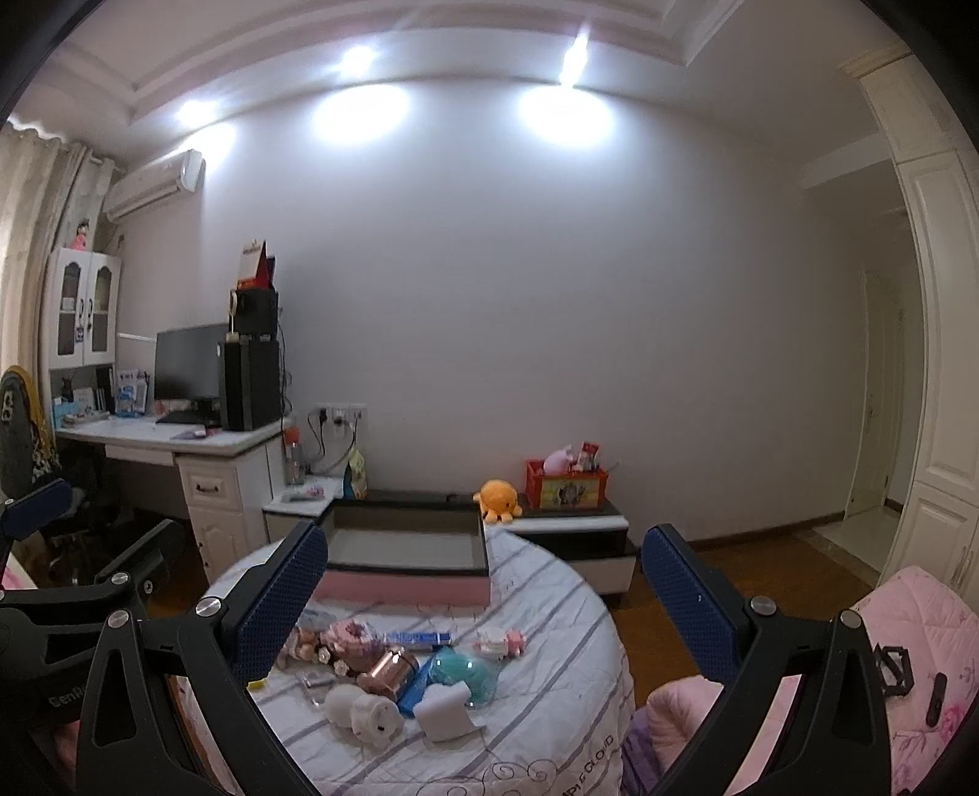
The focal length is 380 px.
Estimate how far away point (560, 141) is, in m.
1.483
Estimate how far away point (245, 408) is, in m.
1.284
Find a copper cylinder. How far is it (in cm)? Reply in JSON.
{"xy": [396, 670], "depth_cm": 29.7}
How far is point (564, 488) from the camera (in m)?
1.516
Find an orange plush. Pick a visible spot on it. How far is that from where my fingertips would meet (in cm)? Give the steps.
Where the fingertips would meet: pixel (484, 523), depth ≈ 12.9 cm
Orange plush: pixel (497, 498), depth ≈ 142.1 cm
Forward = object depth − fingertip depth = 142.1 − 12.9 = 129.2 cm
Right of the fingertips ≈ 6.2 cm
Down from the fingertips ≈ 26.5 cm
Straight-line distance = √(forward² + right² + down²) = √(129.2² + 6.2² + 26.5²) = 132.0 cm
